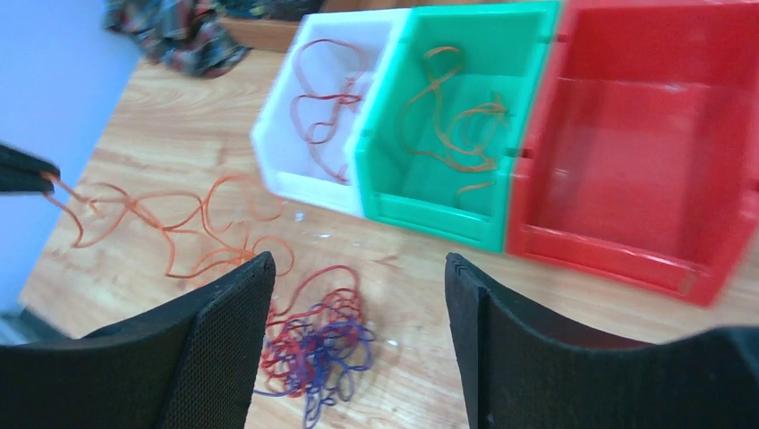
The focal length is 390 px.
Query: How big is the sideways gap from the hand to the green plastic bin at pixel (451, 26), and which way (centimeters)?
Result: About 6.8 cm to the right, I think.
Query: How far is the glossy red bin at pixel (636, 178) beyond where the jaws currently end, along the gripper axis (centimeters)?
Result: I'd say 12.1 cm.
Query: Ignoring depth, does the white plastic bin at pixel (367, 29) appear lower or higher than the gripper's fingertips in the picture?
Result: The white plastic bin at pixel (367, 29) is higher in the picture.
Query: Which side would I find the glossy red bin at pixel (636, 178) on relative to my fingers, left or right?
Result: For the glossy red bin at pixel (636, 178), it's right.
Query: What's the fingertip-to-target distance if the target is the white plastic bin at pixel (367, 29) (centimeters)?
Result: The gap is 28.7 cm.
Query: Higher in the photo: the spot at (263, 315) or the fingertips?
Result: In the photo, the fingertips appear higher than the spot at (263, 315).
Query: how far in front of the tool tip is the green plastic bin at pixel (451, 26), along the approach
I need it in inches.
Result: 9.7 in forward.
